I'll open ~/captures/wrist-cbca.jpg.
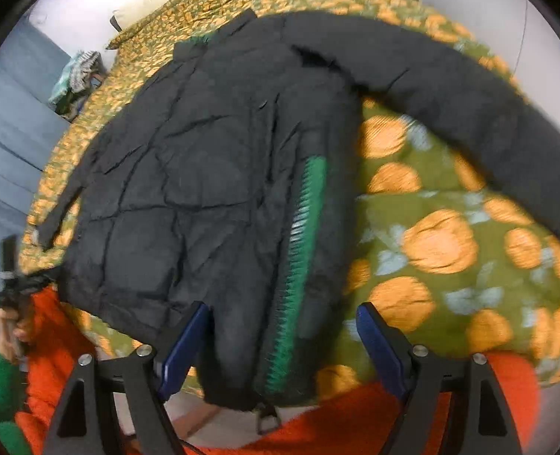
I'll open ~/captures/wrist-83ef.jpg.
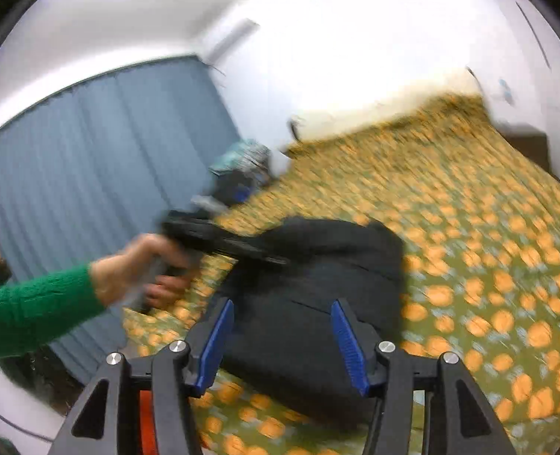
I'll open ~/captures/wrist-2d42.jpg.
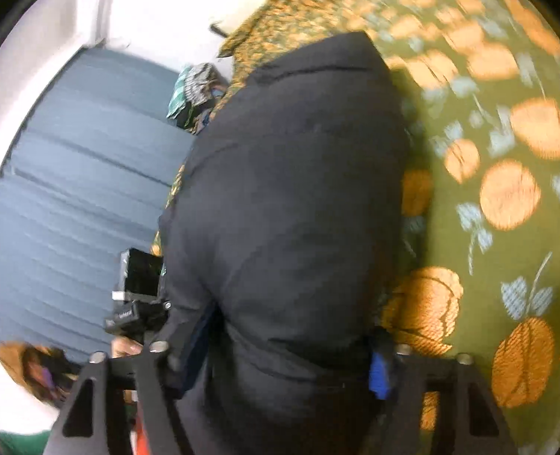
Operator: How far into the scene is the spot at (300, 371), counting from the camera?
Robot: ~7.0 centimeters
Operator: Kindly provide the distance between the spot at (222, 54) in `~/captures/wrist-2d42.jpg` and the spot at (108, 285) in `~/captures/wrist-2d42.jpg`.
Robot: ~197.7 centimeters
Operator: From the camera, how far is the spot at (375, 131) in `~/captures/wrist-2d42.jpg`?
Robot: ~9.4 centimeters
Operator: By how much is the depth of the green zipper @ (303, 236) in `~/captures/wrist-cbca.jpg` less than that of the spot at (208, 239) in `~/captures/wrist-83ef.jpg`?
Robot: 11.7 centimeters
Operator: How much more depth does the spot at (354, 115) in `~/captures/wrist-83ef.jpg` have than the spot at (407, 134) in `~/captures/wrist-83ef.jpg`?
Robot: ~29.7 centimeters
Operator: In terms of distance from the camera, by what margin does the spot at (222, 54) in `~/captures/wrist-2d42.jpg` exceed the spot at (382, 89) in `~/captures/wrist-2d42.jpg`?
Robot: ~124.0 centimeters
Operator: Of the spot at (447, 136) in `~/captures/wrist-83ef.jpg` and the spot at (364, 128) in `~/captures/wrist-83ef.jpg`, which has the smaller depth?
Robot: the spot at (447, 136) in `~/captures/wrist-83ef.jpg`
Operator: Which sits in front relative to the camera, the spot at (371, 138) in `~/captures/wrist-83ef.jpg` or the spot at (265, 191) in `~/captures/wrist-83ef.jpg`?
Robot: the spot at (371, 138) in `~/captures/wrist-83ef.jpg`
